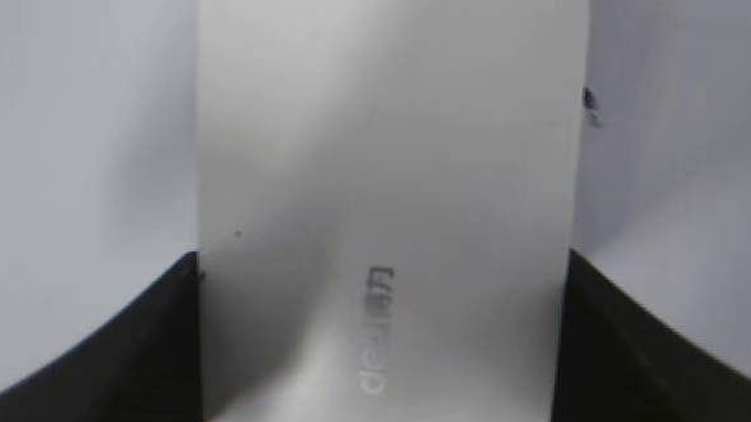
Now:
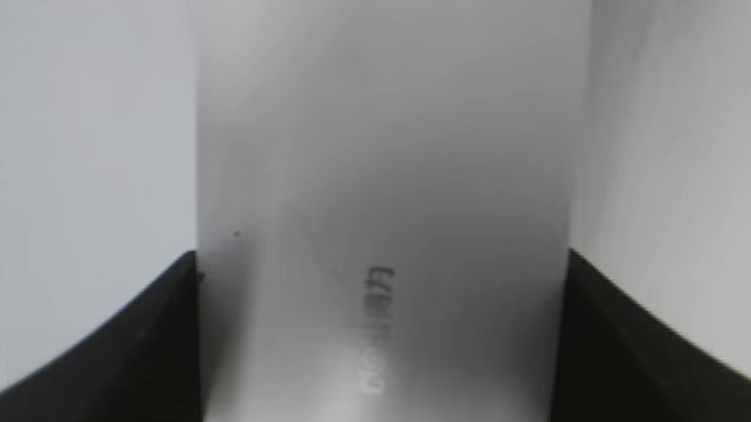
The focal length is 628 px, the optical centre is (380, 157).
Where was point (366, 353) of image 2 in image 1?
moved
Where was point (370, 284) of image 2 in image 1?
moved
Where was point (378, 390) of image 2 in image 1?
moved
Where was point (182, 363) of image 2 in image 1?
on the gripper
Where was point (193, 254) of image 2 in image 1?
on the gripper
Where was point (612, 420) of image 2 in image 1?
on the gripper
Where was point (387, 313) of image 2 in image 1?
moved
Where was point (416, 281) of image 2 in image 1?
moved
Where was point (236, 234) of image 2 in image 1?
moved
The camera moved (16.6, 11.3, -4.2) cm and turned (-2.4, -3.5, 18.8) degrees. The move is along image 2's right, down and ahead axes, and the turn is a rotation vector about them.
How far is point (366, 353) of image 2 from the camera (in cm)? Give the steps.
Same point in image 1: it moved, so can't triangulate
Depth by eye ≈ 10.4 cm
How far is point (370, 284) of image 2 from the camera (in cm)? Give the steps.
Same point in image 1: it moved, so can't triangulate
Depth by eye ≈ 10.2 cm
